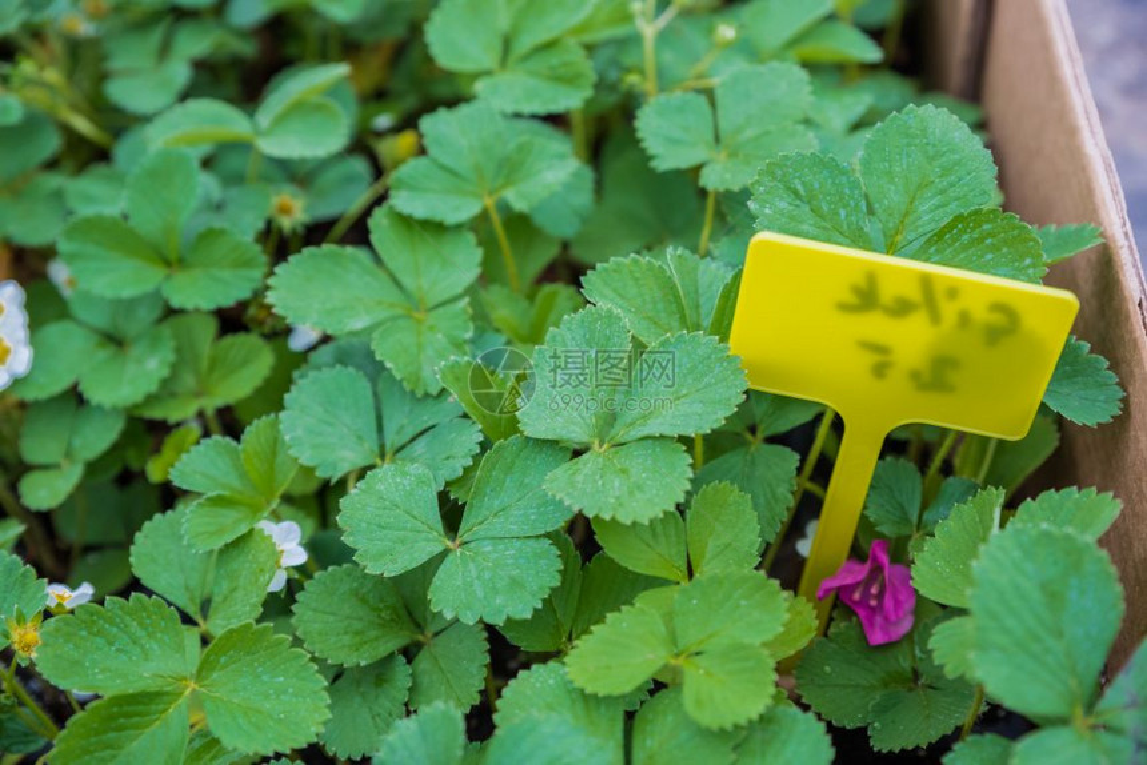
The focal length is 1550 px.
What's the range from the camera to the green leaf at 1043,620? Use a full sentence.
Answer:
The distance from the camera to the green leaf at 1043,620 is 16.0in.
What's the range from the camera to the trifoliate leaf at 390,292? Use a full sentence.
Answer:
The distance from the camera to the trifoliate leaf at 390,292 is 22.1in.
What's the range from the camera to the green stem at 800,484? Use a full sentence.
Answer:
The distance from the camera to the green stem at 800,484 is 21.0in.
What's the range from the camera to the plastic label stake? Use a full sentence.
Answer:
The distance from the camera to the plastic label stake is 18.2in.
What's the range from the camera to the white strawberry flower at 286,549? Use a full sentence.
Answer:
The distance from the camera to the white strawberry flower at 286,549 is 20.2in.
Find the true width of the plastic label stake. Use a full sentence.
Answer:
A gripper closing on the plastic label stake needs an opening of about 3.7in.
